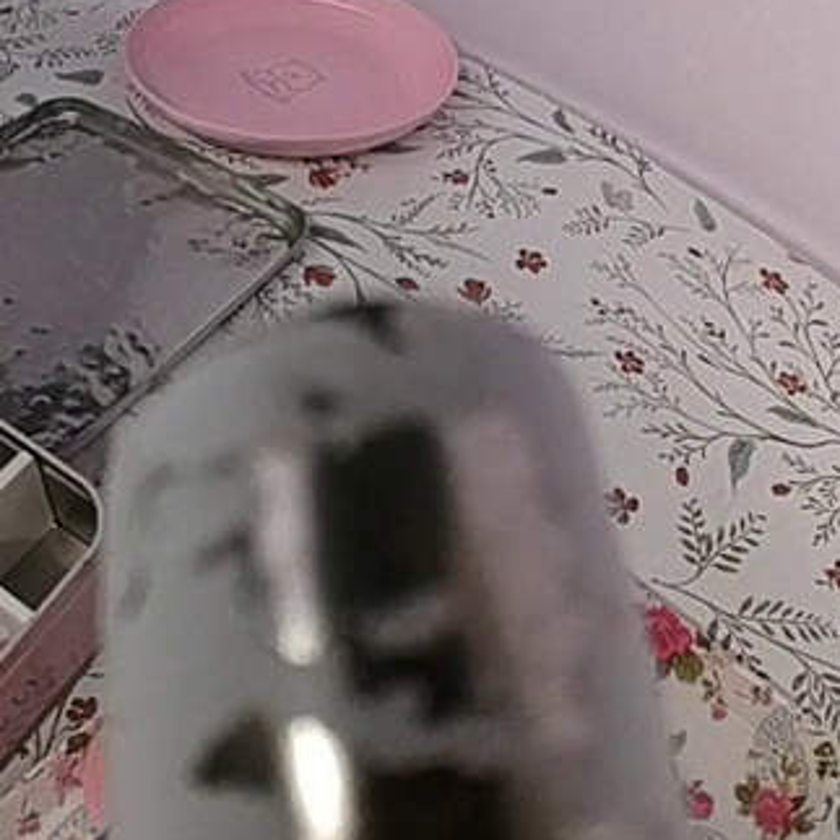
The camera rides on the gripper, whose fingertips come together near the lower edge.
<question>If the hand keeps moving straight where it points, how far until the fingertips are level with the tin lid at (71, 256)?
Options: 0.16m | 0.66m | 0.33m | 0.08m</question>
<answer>0.33m</answer>
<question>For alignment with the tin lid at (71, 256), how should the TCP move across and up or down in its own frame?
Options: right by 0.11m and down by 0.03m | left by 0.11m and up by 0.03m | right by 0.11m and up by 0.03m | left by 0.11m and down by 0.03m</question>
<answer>left by 0.11m and down by 0.03m</answer>
